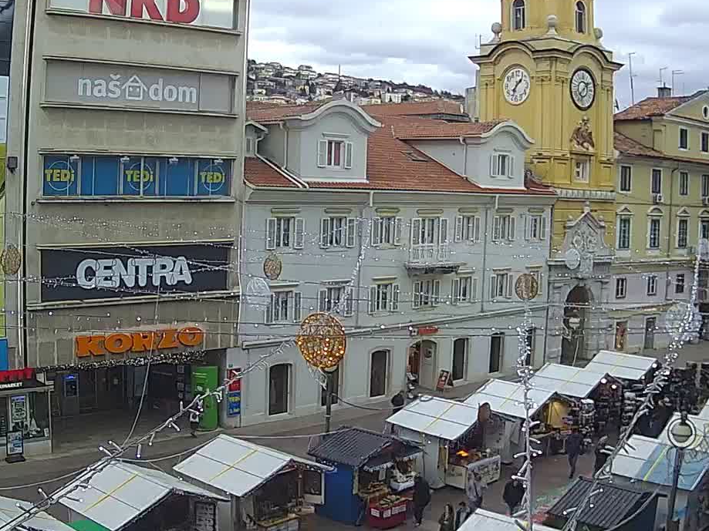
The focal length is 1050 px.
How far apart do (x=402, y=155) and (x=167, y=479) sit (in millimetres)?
24749

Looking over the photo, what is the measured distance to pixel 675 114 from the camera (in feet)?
177

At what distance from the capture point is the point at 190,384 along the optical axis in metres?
34.5

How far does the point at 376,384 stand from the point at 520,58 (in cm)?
1700

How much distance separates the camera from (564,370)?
3366cm

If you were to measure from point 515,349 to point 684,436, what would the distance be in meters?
26.0

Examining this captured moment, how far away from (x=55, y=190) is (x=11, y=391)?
235 inches

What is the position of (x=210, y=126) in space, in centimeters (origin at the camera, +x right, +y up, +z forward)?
(-462, 444, 3332)

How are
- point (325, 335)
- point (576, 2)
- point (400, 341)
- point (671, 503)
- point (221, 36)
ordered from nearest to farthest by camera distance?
1. point (671, 503)
2. point (325, 335)
3. point (221, 36)
4. point (400, 341)
5. point (576, 2)

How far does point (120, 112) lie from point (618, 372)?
17.9 meters

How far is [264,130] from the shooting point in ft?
123

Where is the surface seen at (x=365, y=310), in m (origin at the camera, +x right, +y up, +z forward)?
(0.39, -1.66, 38.80)

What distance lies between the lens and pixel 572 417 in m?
33.3

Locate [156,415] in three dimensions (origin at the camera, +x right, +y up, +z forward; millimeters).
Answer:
(-6666, -5032, 34900)

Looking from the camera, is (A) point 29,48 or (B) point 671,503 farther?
(A) point 29,48

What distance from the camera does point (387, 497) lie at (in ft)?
83.0

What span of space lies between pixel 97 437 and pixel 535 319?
21.9m

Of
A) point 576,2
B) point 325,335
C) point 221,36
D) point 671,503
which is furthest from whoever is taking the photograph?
point 576,2

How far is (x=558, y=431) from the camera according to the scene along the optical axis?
3273 centimetres

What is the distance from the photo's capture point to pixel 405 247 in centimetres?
3991

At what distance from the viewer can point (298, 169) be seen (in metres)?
36.5

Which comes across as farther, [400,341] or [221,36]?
[400,341]

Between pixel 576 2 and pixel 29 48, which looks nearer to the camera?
pixel 29 48
